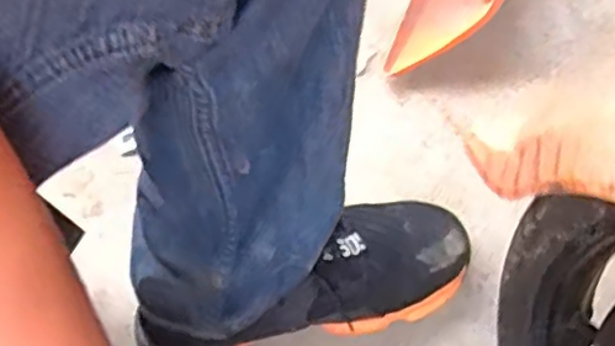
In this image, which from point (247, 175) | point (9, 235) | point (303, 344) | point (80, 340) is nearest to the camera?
point (9, 235)

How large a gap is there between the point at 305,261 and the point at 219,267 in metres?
0.07

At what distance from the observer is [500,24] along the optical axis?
783mm

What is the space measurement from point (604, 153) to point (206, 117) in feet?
0.59

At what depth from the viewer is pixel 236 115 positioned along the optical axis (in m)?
0.34

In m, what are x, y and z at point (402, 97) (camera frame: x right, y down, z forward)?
(0.094, -0.074, 0.720)

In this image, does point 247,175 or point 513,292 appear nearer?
point 247,175

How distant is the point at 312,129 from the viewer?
0.39 meters

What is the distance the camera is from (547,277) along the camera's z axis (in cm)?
44.4

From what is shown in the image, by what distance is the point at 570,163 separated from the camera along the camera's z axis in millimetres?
343

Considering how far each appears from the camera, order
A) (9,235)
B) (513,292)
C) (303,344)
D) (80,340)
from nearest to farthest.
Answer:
1. (9,235)
2. (80,340)
3. (513,292)
4. (303,344)

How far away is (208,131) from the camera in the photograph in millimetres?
352

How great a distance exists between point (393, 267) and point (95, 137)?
12.58 inches

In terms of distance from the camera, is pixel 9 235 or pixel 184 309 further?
pixel 184 309

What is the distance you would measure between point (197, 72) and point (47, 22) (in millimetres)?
64

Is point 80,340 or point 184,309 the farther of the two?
point 184,309

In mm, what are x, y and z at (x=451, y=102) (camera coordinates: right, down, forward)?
(143, -70, 721)

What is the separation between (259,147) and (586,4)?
1.661ft

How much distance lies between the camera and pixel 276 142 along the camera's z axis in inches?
15.55

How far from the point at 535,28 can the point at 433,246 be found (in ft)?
1.03

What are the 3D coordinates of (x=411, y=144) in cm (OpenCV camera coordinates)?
(9.8, -2.7, 69.4)

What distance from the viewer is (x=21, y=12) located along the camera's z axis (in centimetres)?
25.5

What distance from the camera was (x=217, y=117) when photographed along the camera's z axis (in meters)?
0.34
